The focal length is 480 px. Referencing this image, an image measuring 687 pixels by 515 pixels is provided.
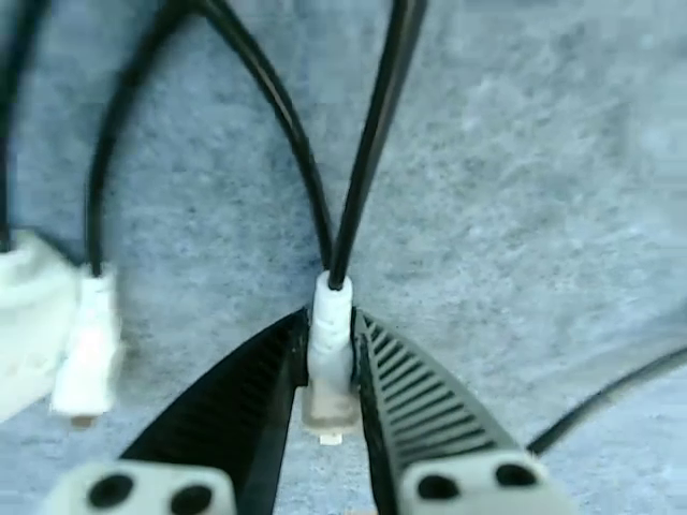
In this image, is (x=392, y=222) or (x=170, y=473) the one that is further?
(x=392, y=222)

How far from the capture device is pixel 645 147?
10.0 cm

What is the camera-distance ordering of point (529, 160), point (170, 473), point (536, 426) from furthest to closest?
point (536, 426) > point (529, 160) > point (170, 473)

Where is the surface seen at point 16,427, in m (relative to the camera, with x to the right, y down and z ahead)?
(-0.115, 0.059, 0.171)

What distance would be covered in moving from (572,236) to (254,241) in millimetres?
76

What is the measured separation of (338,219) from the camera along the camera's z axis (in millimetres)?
111

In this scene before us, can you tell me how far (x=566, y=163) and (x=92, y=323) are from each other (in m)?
0.11

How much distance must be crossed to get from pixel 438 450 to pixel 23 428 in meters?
0.16

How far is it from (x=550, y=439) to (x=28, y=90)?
0.537ft

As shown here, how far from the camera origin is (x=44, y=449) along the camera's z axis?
0.18m

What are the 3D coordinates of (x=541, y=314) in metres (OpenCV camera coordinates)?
(0.055, 0.015, 0.136)

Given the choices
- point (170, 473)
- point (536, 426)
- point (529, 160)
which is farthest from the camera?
point (536, 426)

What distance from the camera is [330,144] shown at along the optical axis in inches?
3.83

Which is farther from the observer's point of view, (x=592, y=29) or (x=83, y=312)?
(x=83, y=312)

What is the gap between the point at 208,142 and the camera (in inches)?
3.80

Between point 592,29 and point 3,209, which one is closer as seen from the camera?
point 592,29

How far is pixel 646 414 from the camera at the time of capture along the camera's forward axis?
0.570 feet

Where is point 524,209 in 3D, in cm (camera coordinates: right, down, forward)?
(4.1, -1.1, 11.0)

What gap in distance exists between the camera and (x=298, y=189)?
10.5 cm

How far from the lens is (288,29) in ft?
0.27

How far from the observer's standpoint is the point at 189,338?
0.14 m

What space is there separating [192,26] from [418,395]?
7.8cm

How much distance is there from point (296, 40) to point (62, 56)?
0.04 metres
